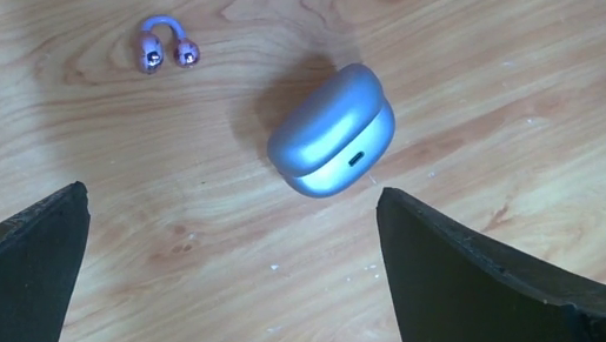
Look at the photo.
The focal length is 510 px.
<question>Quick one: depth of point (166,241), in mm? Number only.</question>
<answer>257</answer>
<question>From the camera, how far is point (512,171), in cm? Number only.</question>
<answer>32.4</answer>
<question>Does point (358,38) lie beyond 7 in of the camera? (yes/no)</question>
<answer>Yes</answer>
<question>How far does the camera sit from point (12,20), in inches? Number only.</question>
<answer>7.9</answer>
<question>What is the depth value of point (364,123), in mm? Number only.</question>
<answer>231</answer>
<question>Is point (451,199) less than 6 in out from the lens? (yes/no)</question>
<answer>No</answer>
